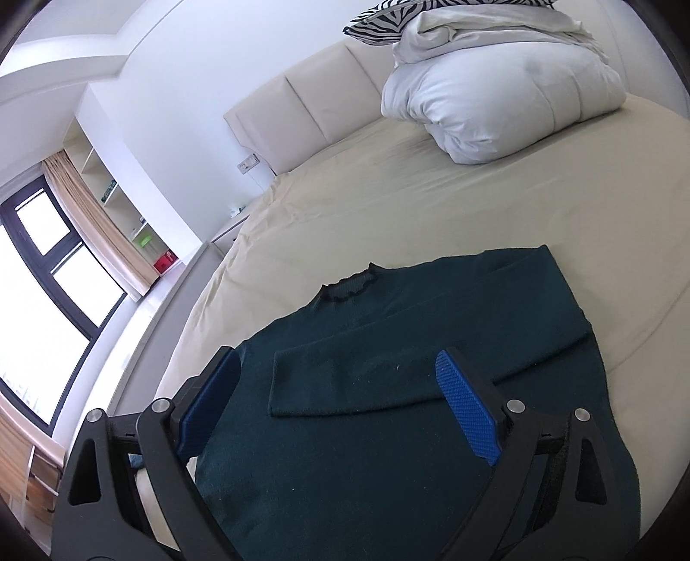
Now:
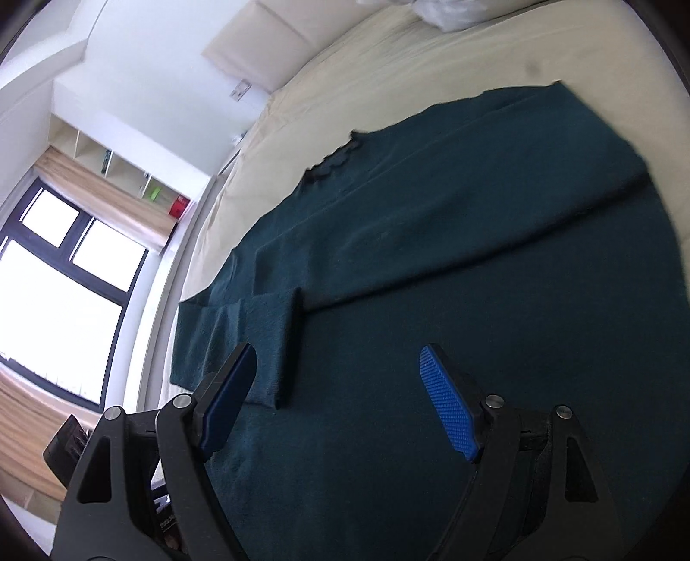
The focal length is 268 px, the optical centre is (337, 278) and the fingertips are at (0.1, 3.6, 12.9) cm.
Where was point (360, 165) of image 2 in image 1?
[376, 299]
